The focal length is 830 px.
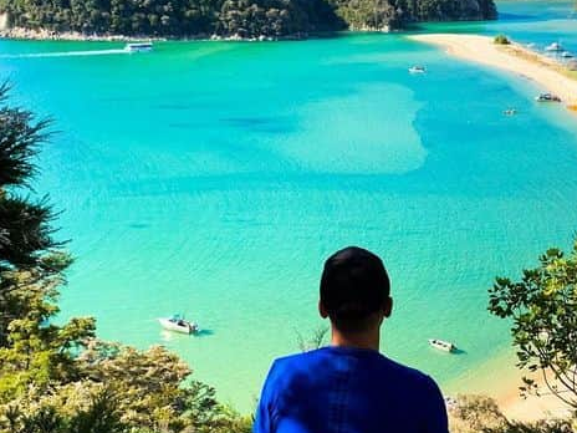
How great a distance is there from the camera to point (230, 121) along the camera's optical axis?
152 ft

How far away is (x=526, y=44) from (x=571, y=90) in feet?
85.9

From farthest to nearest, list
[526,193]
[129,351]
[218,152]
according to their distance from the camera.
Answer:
[218,152] → [526,193] → [129,351]

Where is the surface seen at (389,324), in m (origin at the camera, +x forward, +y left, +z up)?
(17.95, -2.25, -2.38)

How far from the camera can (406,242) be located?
2521cm

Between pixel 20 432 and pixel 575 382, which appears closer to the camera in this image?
pixel 575 382

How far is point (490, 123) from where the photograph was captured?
43.9 metres

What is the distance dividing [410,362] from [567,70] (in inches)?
1894

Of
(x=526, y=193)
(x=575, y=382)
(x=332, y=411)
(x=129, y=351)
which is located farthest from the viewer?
(x=526, y=193)

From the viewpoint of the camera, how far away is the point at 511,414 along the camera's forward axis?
13.0 metres

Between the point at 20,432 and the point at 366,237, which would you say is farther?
the point at 366,237

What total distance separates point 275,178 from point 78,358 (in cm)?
2189

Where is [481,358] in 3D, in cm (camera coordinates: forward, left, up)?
(1604, -387, -285)

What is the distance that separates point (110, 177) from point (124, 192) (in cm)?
256

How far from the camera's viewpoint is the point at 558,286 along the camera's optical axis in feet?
15.8

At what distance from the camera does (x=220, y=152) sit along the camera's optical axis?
39.1 metres

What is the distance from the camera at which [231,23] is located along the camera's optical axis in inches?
3237

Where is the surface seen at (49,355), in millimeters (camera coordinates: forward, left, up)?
(10835, 3017, -1786)

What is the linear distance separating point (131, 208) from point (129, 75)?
113 ft

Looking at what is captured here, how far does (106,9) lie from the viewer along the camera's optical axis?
82383 mm

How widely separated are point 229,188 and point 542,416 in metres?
22.2

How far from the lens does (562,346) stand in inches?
190

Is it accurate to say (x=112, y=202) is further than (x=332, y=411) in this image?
Yes
